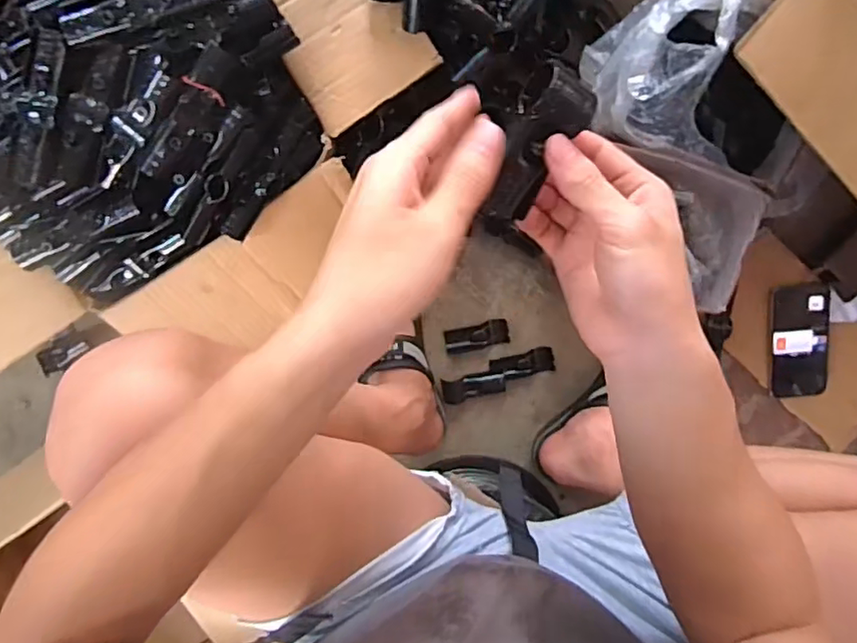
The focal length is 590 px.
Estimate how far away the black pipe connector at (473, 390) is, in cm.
74.8
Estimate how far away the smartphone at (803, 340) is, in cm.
73.5
